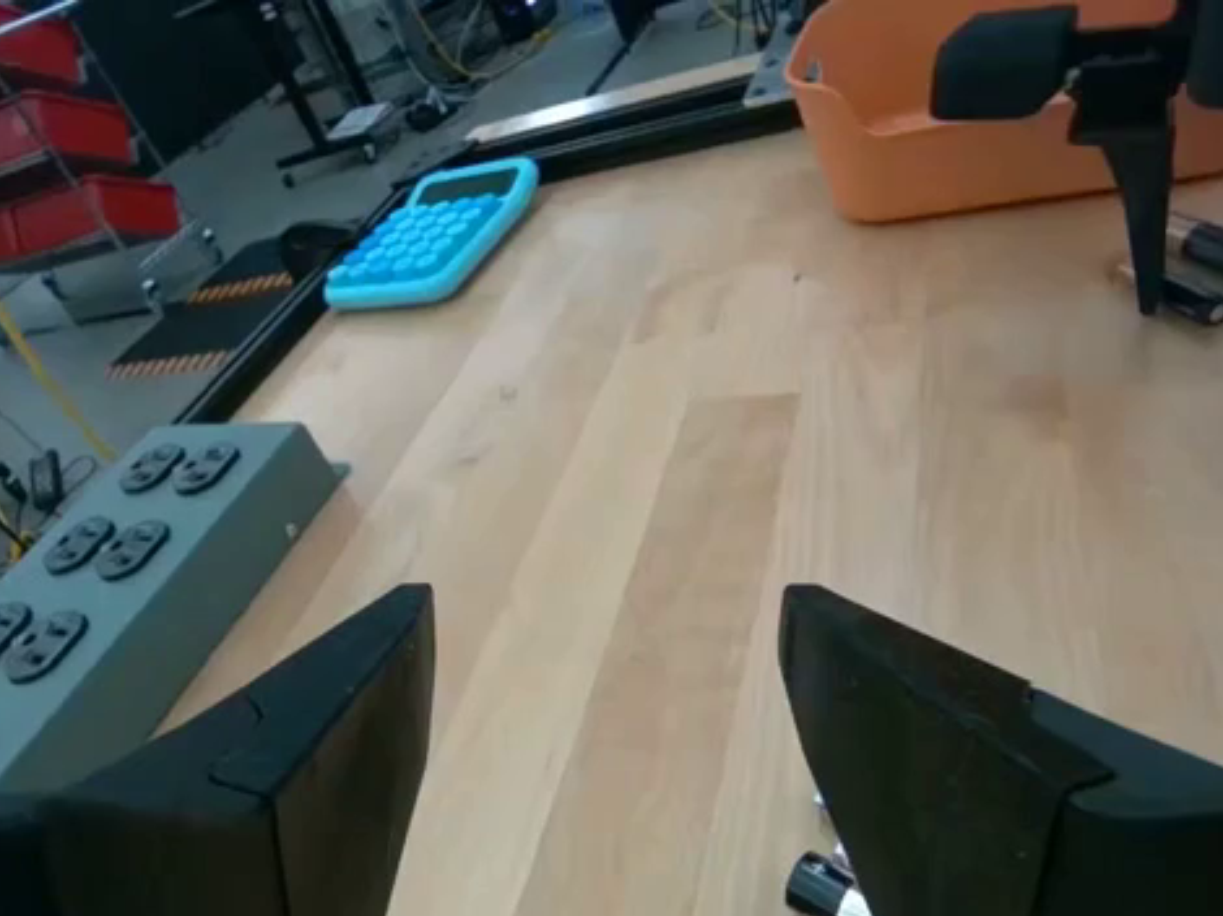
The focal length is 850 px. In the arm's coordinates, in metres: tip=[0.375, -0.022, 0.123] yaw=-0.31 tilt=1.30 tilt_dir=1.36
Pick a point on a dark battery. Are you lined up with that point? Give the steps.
Dark battery: at (1195, 297)
Spot straight below the gripper: below the picture
Error right in the picture ≈ 0.190 m
Error up in the picture ≈ 0.197 m
Picture right, in the arm's axes = (cos(yaw), sin(yaw)) = (cos(-0.31), sin(-0.31)) = (0.952, -0.305)
Picture up, in the arm's axes = (-sin(yaw), cos(yaw)) = (0.305, 0.952)
Move = error right × picture right + error up × picture up = 0.190 × (0.952, -0.305) + 0.197 × (0.305, 0.952) = (0.241, 0.130) m
Target = tip + move = (0.375, -0.022) + (0.241, 0.130) = (0.616, 0.108) m
Distance to move = √(0.241² + 0.130²) = 0.274 m
Lined up (within 0.02 m)? 0.274 ≥ 0.02, so no
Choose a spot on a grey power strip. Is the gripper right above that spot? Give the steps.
Grey power strip: at (74, 586)
Spot straight below the gripper: below the picture
Error right in the picture ≈ -0.258 m
Error up in the picture ≈ 0.182 m
Picture right, in the arm's axes = (cos(yaw), sin(yaw)) = (cos(-0.31), sin(-0.31)) = (0.952, -0.305)
Picture up, in the arm's axes = (-sin(yaw), cos(yaw)) = (0.305, 0.952)
Move = error right × picture right + error up × picture up = -0.258 × (0.952, -0.305) + 0.182 × (0.305, 0.952) = (-0.190, 0.252) m
Target = tip + move = (0.375, -0.022) + (-0.190, 0.252) = (0.185, 0.230) m
Distance to move = √((-0.190)² + 0.252²) = 0.316 m
Lined up (within 0.02 m)? 0.316 ≥ 0.02, so no
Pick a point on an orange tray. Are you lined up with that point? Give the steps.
Orange tray: at (958, 144)
Spot straight below the gripper: below the picture
Error right in the picture ≈ 0.157 m
Error up in the picture ≈ 0.319 m
Picture right, in the arm's axes = (cos(yaw), sin(yaw)) = (cos(-0.31), sin(-0.31)) = (0.952, -0.305)
Picture up, in the arm's axes = (-sin(yaw), cos(yaw)) = (0.305, 0.952)
Move = error right × picture right + error up × picture up = 0.157 × (0.952, -0.305) + 0.319 × (0.305, 0.952) = (0.247, 0.256) m
Target = tip + move = (0.375, -0.022) + (0.247, 0.256) = (0.622, 0.234) m
Distance to move = √(0.247² + 0.256²) = 0.356 m
Lined up (within 0.02 m)? 0.356 ≥ 0.02, so no
